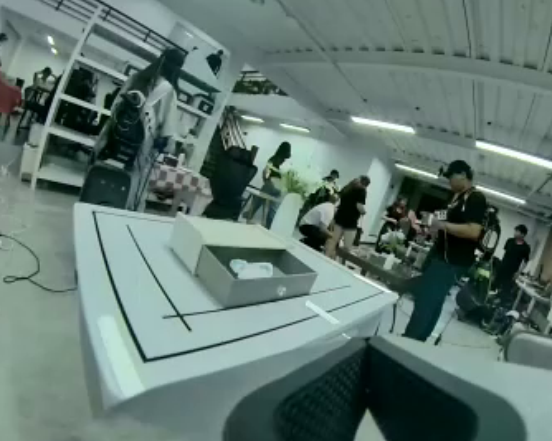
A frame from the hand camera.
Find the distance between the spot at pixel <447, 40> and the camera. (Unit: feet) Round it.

5 ft

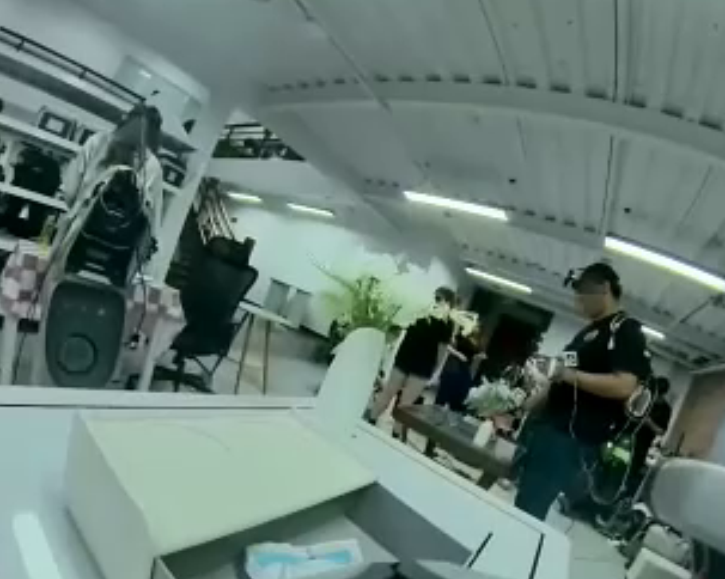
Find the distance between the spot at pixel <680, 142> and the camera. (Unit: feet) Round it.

6 ft

